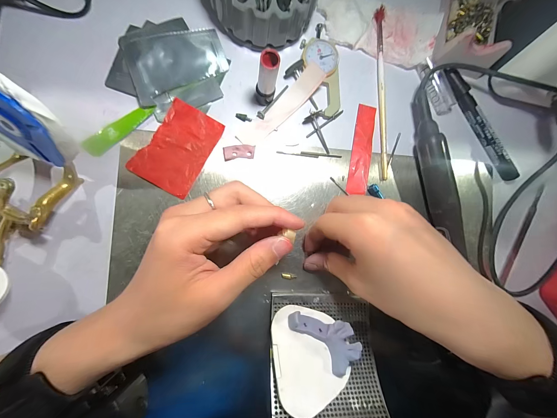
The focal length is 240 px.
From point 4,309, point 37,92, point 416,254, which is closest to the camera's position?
point 416,254

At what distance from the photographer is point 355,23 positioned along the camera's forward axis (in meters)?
0.255

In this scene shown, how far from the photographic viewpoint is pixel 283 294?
23.7cm

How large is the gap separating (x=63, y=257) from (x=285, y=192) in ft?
0.691

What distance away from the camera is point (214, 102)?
0.785 feet

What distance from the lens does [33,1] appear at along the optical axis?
0.214 metres

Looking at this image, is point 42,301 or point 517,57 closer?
point 42,301

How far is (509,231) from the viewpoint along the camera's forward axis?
28.7cm

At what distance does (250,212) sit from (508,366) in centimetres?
18.2

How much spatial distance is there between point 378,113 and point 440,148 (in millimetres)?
72

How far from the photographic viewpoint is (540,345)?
0.495 feet

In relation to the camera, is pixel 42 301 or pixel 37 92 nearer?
pixel 42 301

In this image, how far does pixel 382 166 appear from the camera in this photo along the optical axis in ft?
0.853

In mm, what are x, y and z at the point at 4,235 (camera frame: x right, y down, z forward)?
(-218, 21, 191)

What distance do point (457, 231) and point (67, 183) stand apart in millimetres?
368

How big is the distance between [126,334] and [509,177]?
39.9 centimetres

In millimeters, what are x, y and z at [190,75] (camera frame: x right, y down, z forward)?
(-86, -130, 234)

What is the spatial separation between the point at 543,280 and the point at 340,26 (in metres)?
0.375

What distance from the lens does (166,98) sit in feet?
0.756

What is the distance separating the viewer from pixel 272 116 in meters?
0.245

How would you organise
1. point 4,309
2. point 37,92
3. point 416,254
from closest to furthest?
point 416,254 → point 4,309 → point 37,92

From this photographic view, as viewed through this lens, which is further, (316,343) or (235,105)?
(235,105)

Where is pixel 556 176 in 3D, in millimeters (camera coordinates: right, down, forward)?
(338, -40, 293)
